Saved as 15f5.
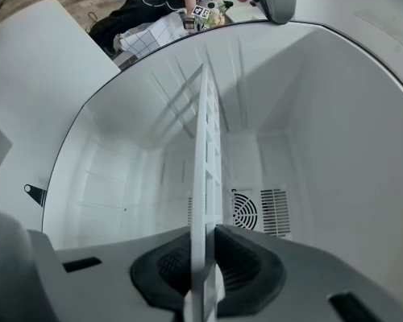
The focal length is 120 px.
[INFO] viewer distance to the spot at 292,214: 177 millimeters
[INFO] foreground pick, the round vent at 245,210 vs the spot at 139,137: the round vent at 245,210
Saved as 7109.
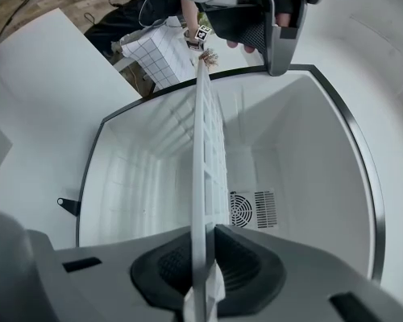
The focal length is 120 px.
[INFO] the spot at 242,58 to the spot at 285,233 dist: 1664 millimeters
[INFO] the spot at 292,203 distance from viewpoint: 222 millimeters
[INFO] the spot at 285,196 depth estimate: 255 millimeters
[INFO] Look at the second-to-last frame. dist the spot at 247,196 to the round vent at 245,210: 26 millimeters
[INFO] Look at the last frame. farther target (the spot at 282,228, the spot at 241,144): the spot at 241,144
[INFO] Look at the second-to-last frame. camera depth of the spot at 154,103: 191 millimeters
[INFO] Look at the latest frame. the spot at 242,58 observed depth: 1138 millimeters
